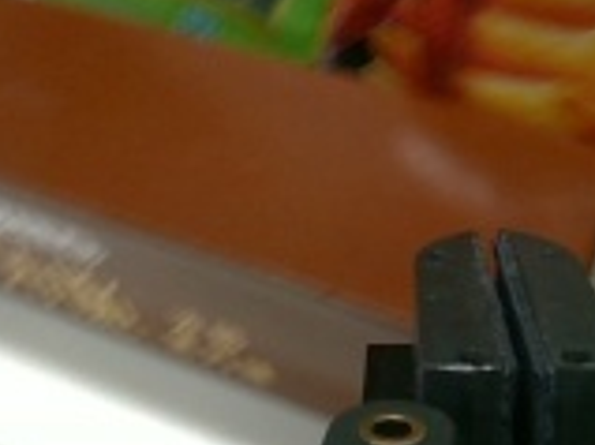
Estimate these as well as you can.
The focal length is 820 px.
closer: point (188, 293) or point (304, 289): point (304, 289)
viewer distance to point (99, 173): 15.2 cm
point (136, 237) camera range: 14.6 cm
